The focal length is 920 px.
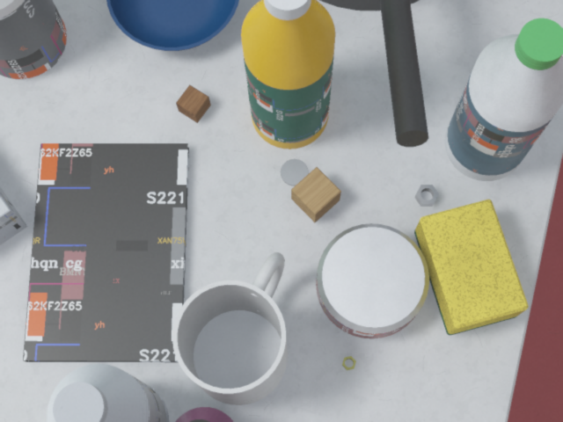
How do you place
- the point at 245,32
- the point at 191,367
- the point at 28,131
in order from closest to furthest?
1. the point at 245,32
2. the point at 191,367
3. the point at 28,131

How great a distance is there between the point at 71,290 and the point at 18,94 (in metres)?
0.18

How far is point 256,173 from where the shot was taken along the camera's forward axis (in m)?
0.75

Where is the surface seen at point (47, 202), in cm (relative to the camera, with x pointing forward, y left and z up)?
(73.7, 18.7, 0.7)

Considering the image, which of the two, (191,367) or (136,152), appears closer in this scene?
(191,367)

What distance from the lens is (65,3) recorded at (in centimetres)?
79.7

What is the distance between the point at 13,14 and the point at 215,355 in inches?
11.73

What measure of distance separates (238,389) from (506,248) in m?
0.23

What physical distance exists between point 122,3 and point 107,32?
0.094ft

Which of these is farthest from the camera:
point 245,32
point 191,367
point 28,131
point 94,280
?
point 28,131

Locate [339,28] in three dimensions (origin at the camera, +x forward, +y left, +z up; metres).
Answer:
(0.787, -0.050, 0.156)

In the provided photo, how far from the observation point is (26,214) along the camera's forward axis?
2.444 feet

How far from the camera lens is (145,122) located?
0.77 meters

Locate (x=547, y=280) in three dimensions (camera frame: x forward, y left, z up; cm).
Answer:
(162.2, -47.0, -12.2)

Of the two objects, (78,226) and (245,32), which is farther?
(78,226)

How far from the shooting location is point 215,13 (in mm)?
785

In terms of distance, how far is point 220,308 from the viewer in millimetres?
694

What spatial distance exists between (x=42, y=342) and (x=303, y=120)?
263mm

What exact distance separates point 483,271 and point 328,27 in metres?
0.22

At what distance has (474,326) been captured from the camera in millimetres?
695

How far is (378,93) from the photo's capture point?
769 millimetres

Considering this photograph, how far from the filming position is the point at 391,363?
0.71 metres
